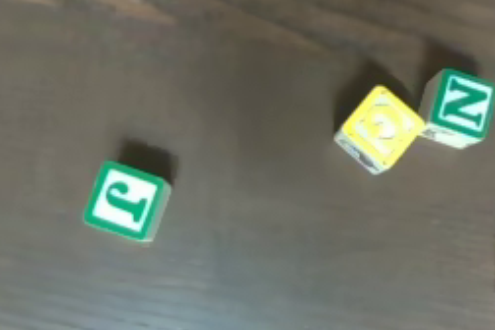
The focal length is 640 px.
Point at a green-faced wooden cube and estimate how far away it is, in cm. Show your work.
Pixel: (132, 193)
Edge pixels: (92, 190), (161, 214)
Span in pixels = √((161 - 92)² + (214 - 190)²) = 73 px
Actual span ≈ 3.3 cm
Distance from the camera = focal length × actual span / span in pixels = 640 × 3.3 / 73 = 28.9 cm
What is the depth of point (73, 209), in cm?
31.7
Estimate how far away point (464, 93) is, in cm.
31.0
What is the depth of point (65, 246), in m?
0.32
